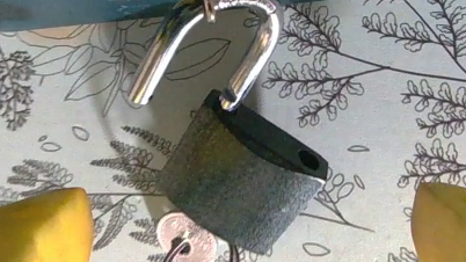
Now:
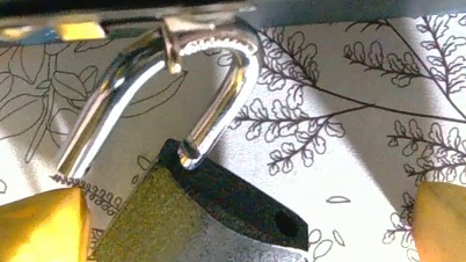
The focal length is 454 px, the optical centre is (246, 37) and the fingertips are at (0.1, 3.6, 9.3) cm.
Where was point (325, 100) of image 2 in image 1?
[346, 63]
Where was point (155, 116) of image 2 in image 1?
[205, 78]
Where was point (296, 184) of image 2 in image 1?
[321, 134]
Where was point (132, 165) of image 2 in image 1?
[186, 118]
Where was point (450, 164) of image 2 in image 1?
[458, 118]
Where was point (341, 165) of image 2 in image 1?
[360, 118]
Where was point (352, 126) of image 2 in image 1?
[370, 86]
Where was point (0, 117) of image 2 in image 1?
[83, 80]
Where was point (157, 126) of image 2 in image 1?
[206, 86]
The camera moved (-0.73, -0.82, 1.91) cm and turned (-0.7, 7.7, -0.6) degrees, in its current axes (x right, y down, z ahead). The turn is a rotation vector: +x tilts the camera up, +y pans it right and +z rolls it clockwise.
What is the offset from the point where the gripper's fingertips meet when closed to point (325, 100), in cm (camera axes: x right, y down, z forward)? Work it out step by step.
Match in image 1: (346, 63)
Lens distortion: small
Without the rotation = (346, 63) rotated by (0.7, -7.7, 0.6) degrees = (283, 58)
Parallax in x = 283 − 325 = -42 px
Pixels from centre = 283 − 246 = 37 px
Depth = (focal length × move right − pixels from centre × move ahead) ÷ parallax = (454 × (-0.73) − 37 × 1.91) ÷ (-42) = (-331.42 − 70.67) ÷ (-42) = -402.09 ÷ (-42) = 9.6 cm
Right of the camera = (x − centre x) × depth ÷ focal length = (325 − 246) × 9.6 ÷ 454 = 1.7 cm
Down from the camera = (y − centre y) × depth ÷ focal length = (100 − 37) × 9.6 ÷ 454 = 1.3 cm
From the fingertips = (right, down, depth) − fingertips = (1.7, 1.3, 9.6) − (0.1, 3.6, 9.3) = (1.6, -2.3, 0.3) cm
Would closing now pinch that exact spot? no
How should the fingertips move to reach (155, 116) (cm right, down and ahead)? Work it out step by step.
Match in image 1: (205, 78)
Lens distortion: small
Without the rotation = (205, 78) rotated by (0.7, -7.7, 0.6) degrees = (142, 72)
Parallax in y = 72 − 116 = -44 px
Pixels from centre = 72 − 37 = 35 px
Depth = (focal length × move down − pixels from centre × move ahead) ÷ parallax = (454 × (-0.82) − 35 × 1.91) ÷ (-44) = (-372.28 − 66.85) ÷ (-44) = -439.13 ÷ (-44) = 10.0 cm
Right of the camera = (x − centre x) × depth ÷ focal length = (155 − 246) × 10.0 ÷ 454 = -2.0 cm
Down from the camera = (y − centre y) × depth ÷ focal length = (116 − 37) × 10.0 ÷ 454 = 1.7 cm
From the fingertips = (right, down, depth) − fingertips = (-2.0, 1.7, 10.0) − (0.1, 3.6, 9.3) = (-2.1, -1.9, 0.7) cm
Would closing now pinch that exact spot? maybe
